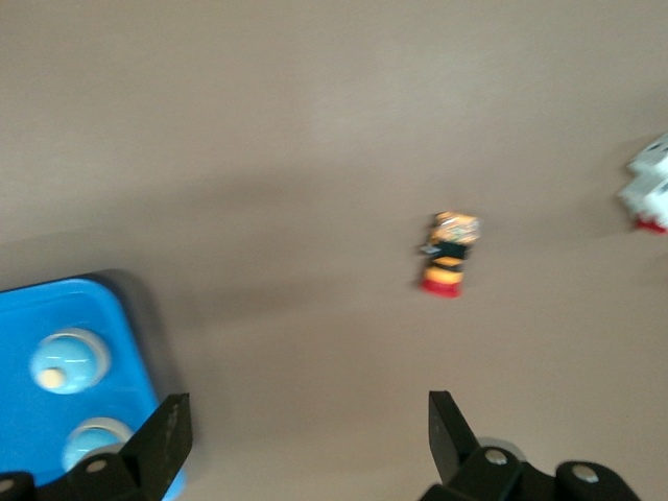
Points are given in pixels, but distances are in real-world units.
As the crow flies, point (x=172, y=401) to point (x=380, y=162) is 28.5 cm.
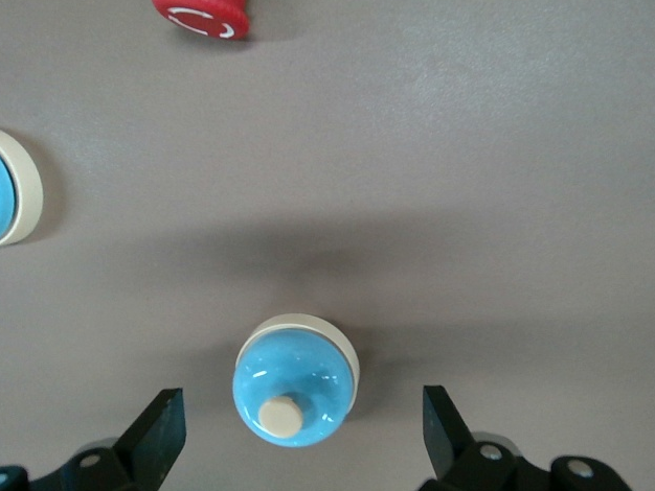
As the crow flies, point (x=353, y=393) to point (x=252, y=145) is 13.0 cm.
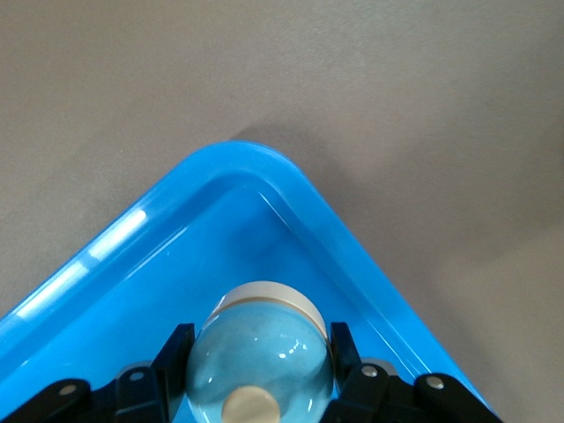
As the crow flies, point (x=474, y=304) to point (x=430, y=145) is 9.8 cm.
